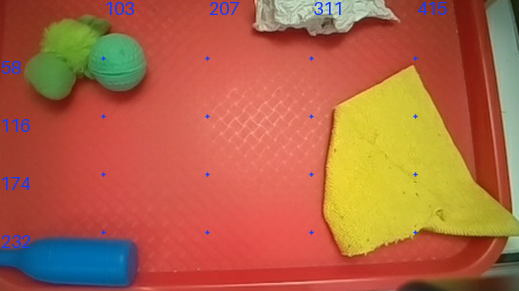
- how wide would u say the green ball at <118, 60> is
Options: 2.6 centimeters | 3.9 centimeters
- 3.9 centimeters
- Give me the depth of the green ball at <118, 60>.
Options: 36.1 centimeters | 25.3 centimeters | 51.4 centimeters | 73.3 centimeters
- 25.3 centimeters
